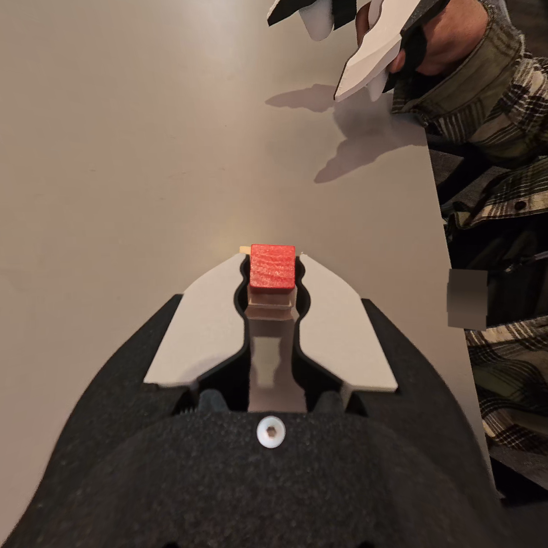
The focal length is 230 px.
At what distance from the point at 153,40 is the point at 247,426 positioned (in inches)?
17.04

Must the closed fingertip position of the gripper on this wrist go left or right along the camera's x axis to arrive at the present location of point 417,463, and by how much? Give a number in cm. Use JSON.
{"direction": "right", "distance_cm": 2.9}

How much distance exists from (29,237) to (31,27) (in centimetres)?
26.6

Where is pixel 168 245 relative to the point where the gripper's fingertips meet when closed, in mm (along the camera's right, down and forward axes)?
(-108, -19, 93)

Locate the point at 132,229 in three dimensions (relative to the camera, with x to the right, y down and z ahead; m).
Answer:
(-0.145, -0.046, 0.236)

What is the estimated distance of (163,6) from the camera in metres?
0.305

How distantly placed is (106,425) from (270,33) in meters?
0.455

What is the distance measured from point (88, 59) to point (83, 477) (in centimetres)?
41.4

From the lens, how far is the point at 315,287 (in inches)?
3.92

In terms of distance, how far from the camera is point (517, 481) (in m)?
0.346

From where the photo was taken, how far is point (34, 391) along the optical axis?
19.5 cm

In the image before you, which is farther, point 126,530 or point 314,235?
point 314,235

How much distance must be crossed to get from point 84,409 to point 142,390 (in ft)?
0.041

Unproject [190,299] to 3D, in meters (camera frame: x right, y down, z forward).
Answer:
(-0.033, 0.010, 0.090)

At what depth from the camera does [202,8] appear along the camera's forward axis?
312mm

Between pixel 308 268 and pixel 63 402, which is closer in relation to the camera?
pixel 308 268

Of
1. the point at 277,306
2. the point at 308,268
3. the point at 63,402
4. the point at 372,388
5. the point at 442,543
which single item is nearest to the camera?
the point at 442,543

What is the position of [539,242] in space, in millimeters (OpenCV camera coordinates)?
(347, -42, 301)

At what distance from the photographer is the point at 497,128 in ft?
1.051

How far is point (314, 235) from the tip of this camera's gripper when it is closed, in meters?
0.130

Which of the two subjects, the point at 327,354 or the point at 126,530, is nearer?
the point at 126,530

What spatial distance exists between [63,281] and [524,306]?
1.743ft

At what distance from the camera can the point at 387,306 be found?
0.828 ft

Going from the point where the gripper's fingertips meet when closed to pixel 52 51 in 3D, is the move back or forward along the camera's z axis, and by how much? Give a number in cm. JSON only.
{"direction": "forward", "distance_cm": 12.5}

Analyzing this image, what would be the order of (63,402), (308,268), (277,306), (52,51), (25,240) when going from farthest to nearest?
(52,51) > (25,240) > (63,402) > (277,306) > (308,268)

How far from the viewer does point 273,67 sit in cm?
30.6

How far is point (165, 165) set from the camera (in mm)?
256
